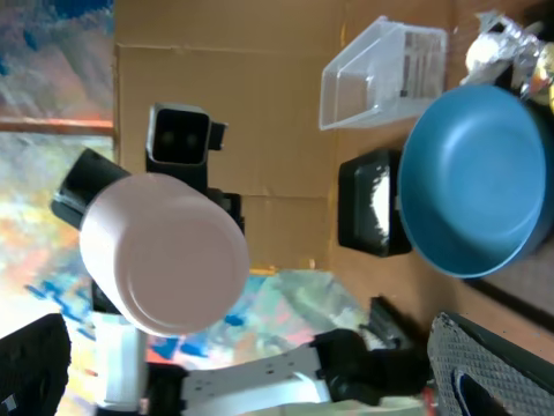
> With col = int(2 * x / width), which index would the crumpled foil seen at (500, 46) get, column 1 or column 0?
column 1
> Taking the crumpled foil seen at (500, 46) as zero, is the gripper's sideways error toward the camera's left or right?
left
